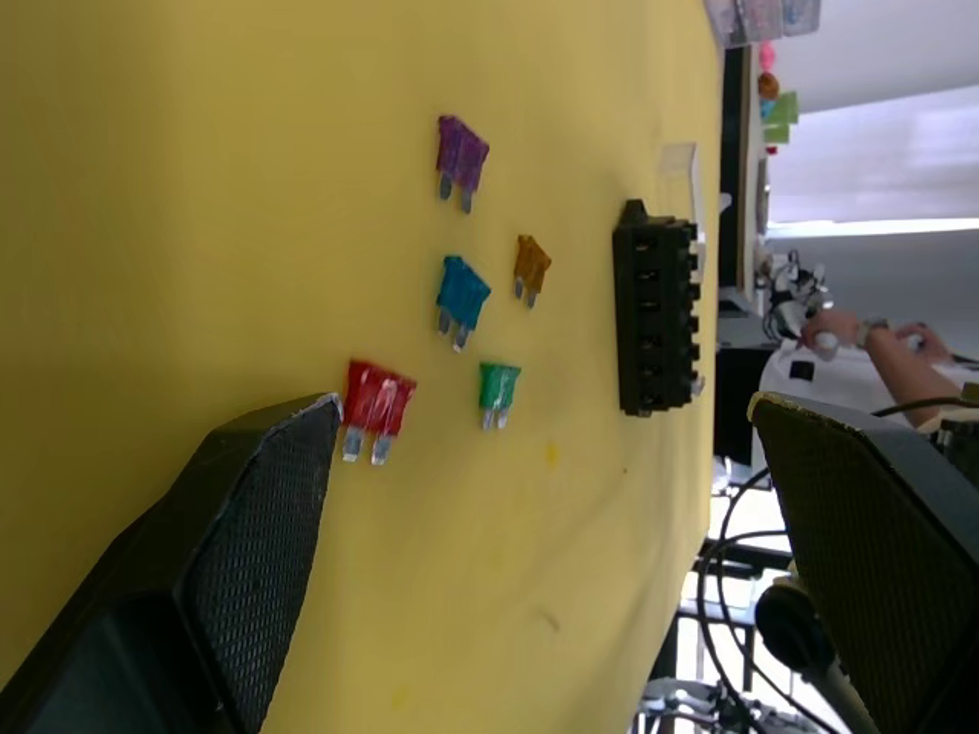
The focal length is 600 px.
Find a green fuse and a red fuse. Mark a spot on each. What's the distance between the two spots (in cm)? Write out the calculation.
Green fuse: pixel (497, 375), depth: about 16.2 cm
Red fuse: pixel (378, 393), depth: about 11.6 cm
Difference in the image plane: about 2.4 cm
Depth difference = 16.2 - 11.6 = 4.6 cm
Distance = sqrt(difference in the image plane^2 + depth difference^2) = sqrt(2.4^2 + 4.6^2) = 5.2 cm
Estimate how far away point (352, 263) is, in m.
0.109
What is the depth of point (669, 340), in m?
0.284
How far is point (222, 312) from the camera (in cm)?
8.4
